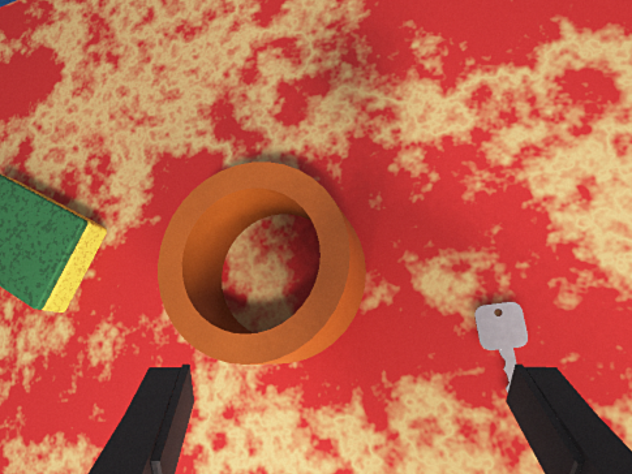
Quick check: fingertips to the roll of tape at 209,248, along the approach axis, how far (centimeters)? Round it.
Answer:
18 cm
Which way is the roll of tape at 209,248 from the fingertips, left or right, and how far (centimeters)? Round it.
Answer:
left: 6 cm
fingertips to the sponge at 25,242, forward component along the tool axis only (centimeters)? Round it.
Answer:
22 cm
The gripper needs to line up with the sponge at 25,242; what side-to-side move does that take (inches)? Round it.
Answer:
left: 8 in
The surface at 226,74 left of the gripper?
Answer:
yes
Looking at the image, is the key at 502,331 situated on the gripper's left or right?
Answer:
right
